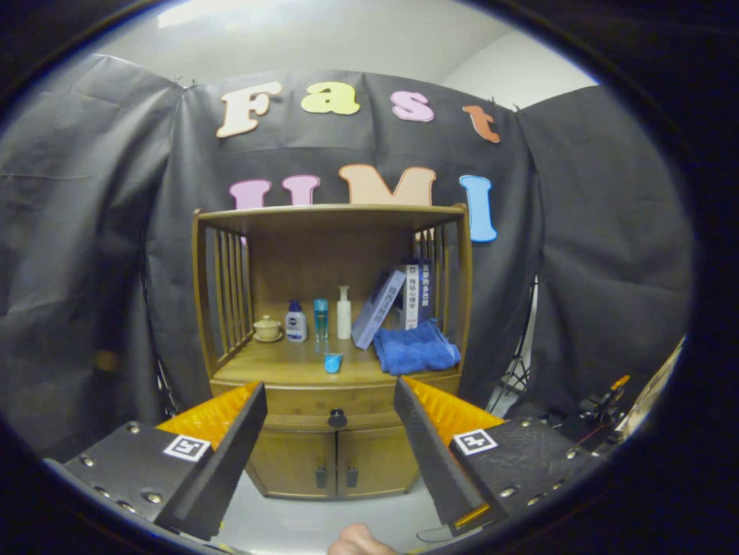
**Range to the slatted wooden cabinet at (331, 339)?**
Relative to the camera, the slatted wooden cabinet at (331, 339) sits at a depth of 751 mm.

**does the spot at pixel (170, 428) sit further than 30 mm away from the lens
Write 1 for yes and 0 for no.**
1

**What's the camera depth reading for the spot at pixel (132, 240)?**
Looking through the camera, the spot at pixel (132, 240) is about 538 mm away.

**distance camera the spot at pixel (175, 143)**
Seen from the camera, the spot at pixel (175, 143) lies at a depth of 620 mm.

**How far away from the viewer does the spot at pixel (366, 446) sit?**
The depth of the spot at pixel (366, 446) is 470 mm.

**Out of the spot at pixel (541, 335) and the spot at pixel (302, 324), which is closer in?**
Of the spot at pixel (302, 324) and the spot at pixel (541, 335), the one nearer the lens is the spot at pixel (302, 324).

